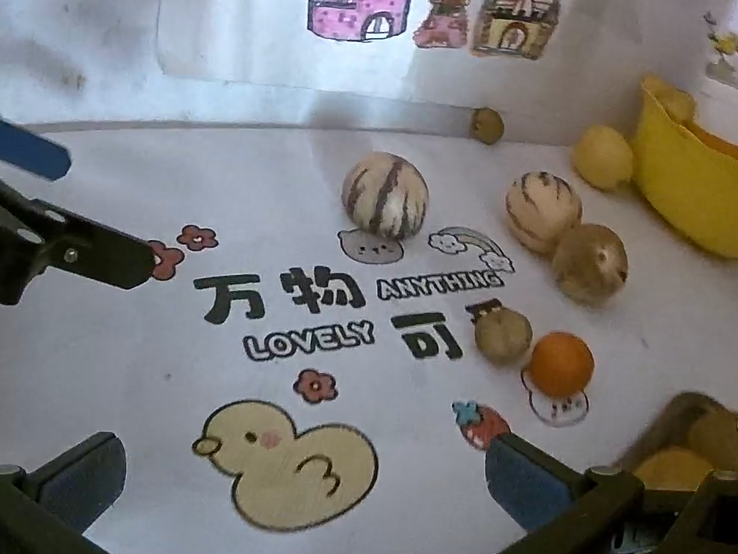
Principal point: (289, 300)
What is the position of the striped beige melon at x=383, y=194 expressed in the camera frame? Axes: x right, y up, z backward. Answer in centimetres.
4.3, 6.1, -30.6
